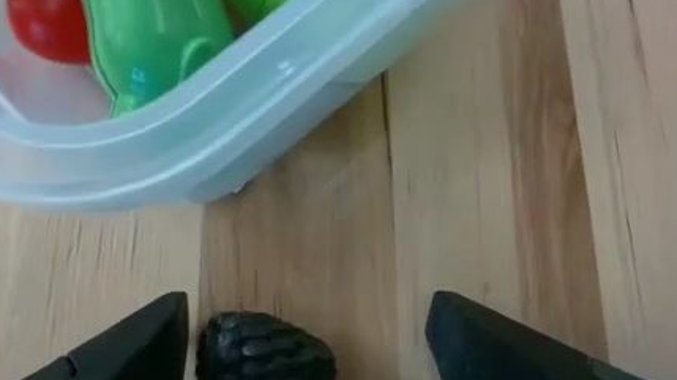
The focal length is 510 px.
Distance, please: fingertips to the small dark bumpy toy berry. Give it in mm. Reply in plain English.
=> My estimate: 22 mm.
